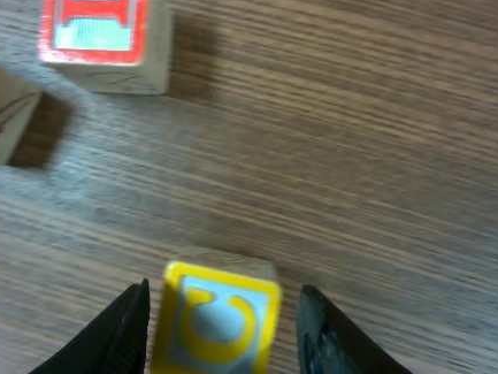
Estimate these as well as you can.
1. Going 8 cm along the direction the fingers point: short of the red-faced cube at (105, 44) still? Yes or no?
no
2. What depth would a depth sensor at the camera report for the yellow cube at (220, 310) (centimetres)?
Close to 9.0 cm.
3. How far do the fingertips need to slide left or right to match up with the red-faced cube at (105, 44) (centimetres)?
Something like 3.2 cm left.
